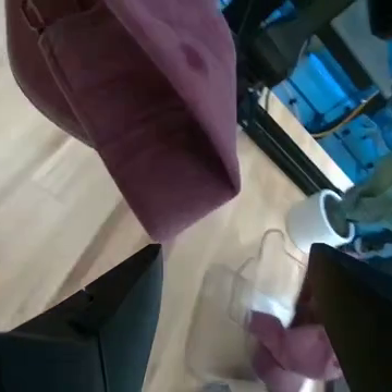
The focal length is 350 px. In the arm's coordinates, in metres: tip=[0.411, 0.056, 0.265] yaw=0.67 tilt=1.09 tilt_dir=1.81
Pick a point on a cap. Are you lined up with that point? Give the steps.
Cap: at (139, 120)
Spot straight below the gripper: (11, 359)
Error right in the picture ~ -0.041 m (measured parallel to the ground, though from here the point appears right of the landing spot)
Error up in the picture ~ 0.032 m
Picture right, in the arm's axes = (cos(yaw), sin(yaw)) = (cos(0.67), sin(0.67)) = (0.784, 0.621)
Picture up, in the arm's axes = (-sin(yaw), cos(yaw)) = (-0.621, 0.784)
Move = error right * picture right + error up * picture up = -0.041 * (0.784, 0.621) + 0.032 * (-0.621, 0.784) = (-0.052, 0.000) m
Target = tip + move = (0.411, 0.056) + (-0.052, 0.000) = (0.359, 0.056) m
Distance to move = sqrt((-0.052)**2 + 0.000**2) = 0.052 m
Lined up (within 0.02 m)? 0.052 >= 0.02, so no
